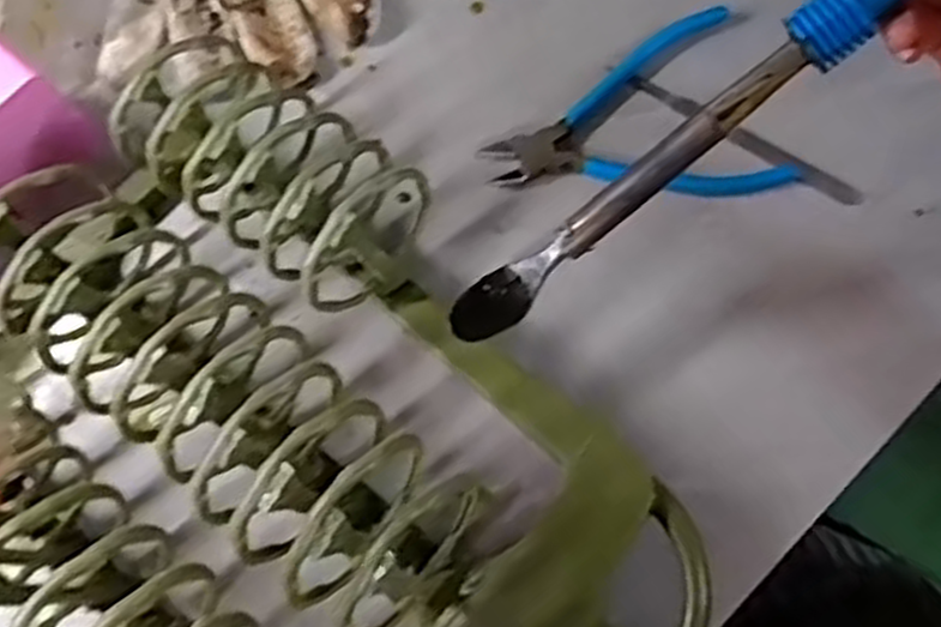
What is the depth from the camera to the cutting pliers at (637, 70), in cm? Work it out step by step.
Edges: (498, 175), (803, 173)
True size across the view ≈ 15.4 cm
Size in the image = √((803 − 498)² + (175 − 173)²) = 305 px
Focal length ≈ 920 px
Depth = focal length × true size ÷ size in the image = 920 × 15.4 ÷ 305 = 46.5 cm
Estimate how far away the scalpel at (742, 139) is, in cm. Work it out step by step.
Edges: (640, 83), (862, 203)
True size across the view ≈ 12.8 cm
Size in the image = √((862 − 640)² + (203 − 83)²) = 252 px
Depth = focal length × true size ÷ size in the image = 920 × 12.8 ÷ 252 = 46.7 cm
